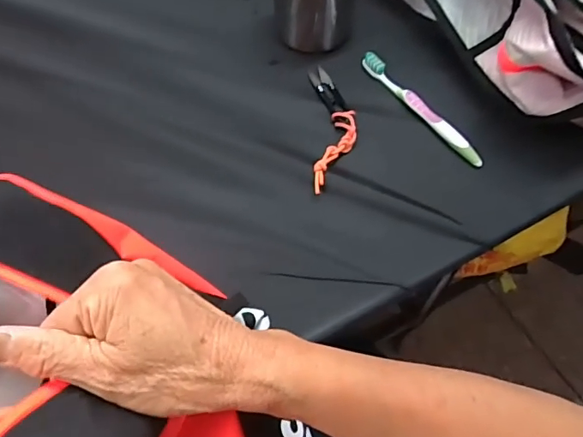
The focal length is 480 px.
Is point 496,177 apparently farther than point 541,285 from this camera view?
No

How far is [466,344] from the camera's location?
46.14 inches

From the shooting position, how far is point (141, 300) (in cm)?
21.7

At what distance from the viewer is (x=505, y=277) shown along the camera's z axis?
42.88 inches

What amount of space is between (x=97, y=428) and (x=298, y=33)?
20.03 inches

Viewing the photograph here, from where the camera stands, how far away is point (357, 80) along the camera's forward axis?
0.58 metres

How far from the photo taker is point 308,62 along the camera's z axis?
596 mm

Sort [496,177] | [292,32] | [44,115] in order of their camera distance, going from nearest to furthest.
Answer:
[496,177]
[292,32]
[44,115]

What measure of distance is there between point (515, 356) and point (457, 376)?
1014 millimetres

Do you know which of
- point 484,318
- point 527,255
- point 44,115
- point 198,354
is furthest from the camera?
point 484,318

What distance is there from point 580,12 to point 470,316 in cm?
85.0

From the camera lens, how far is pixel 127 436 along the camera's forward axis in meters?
0.20

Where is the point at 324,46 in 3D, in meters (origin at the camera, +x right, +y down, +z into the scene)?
(0.040, -0.210, 0.612)

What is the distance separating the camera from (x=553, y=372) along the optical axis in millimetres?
1115

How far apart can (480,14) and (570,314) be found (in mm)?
934

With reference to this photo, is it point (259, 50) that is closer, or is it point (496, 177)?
point (496, 177)

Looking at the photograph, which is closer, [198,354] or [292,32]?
[198,354]

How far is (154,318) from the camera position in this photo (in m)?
0.21

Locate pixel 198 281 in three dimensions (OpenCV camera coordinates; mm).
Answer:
(-68, 47, 353)

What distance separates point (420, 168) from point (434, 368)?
1.011ft

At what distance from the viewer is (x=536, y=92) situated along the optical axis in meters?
0.49

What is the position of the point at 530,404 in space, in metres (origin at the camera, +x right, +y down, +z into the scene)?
(0.124, 0.096, 0.248)

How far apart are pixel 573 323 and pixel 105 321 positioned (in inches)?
50.51
